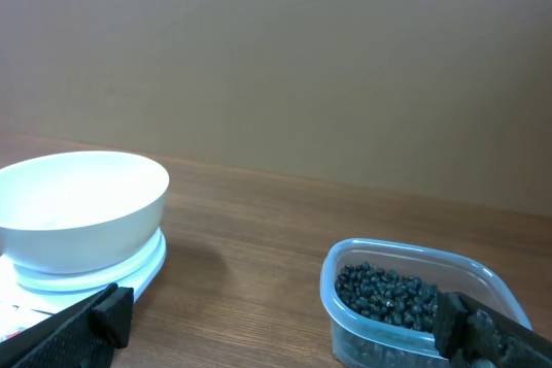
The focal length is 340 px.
Along the image's vertical axis, the white scale seen at x=6, y=283 is displaced from the white bowl seen at x=66, y=207 in this direction: down.
The gripper lines up with the white bowl seen at x=66, y=207 by moving to the left.
The sideways direction that takes the gripper away from the white scale seen at x=6, y=283 is right.
